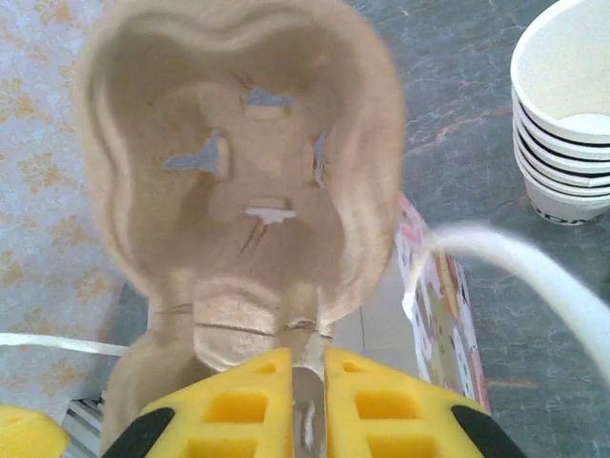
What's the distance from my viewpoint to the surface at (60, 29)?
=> 20.0 inches.
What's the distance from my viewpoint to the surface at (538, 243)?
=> 13.5 inches.
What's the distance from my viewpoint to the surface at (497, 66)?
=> 16.1 inches.
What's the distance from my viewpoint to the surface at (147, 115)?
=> 4.6 inches.
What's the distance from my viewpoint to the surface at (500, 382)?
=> 12.9 inches.
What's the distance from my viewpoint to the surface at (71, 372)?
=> 22.9 inches.
